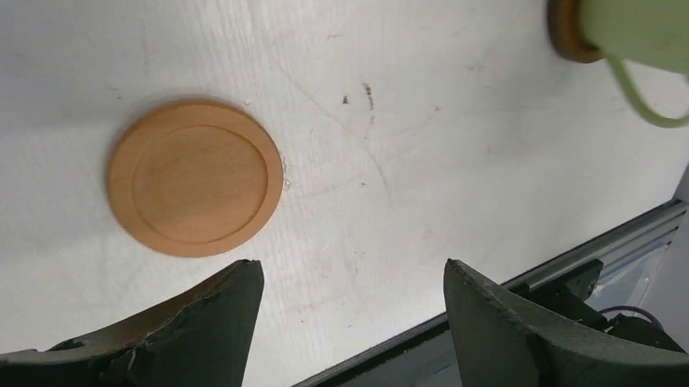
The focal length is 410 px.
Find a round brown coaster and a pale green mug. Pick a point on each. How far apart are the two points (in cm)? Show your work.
Round brown coaster: at (194, 167), depth ≈ 21.1 cm
Pale green mug: at (673, 31), depth ≈ 23.2 cm
Gap in the image plane ≈ 28.2 cm
Depth gap = 23.2 − 21.1 = 2.1 cm
Total distance = √(gap in the image plane² + depth gap²) = √(28.2² + 2.1²) = 28.3 cm
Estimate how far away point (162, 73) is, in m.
0.185
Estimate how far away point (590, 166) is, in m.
0.412
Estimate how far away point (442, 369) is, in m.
0.466
